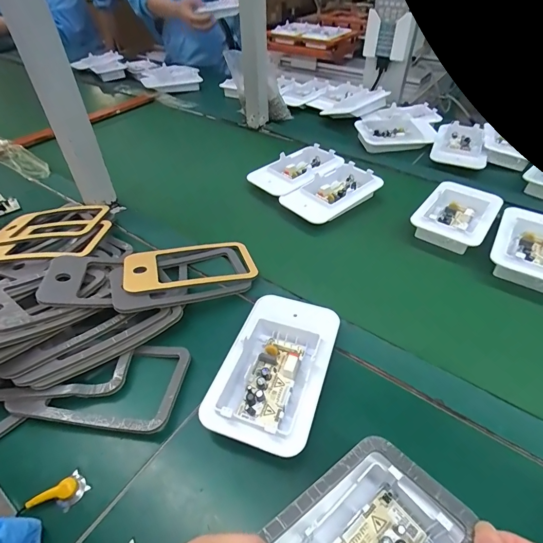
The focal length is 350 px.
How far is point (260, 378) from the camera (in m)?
0.353
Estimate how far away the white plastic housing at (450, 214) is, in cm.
57.5
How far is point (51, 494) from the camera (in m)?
0.294
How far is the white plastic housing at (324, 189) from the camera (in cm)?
62.4
